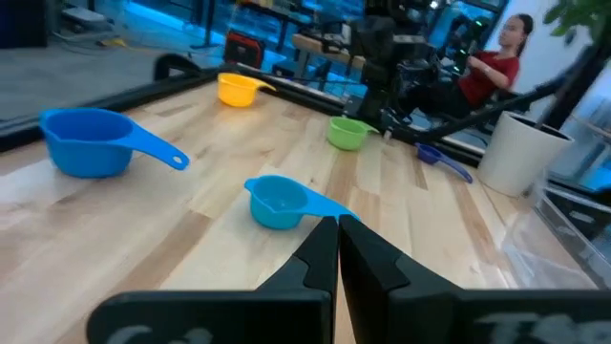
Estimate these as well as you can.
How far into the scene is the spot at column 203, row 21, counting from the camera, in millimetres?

4199

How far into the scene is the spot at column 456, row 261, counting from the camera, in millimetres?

379

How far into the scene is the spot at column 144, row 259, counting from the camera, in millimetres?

256

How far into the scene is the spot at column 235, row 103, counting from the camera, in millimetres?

602

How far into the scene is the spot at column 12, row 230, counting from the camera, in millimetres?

244

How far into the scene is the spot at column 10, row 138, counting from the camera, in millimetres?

319

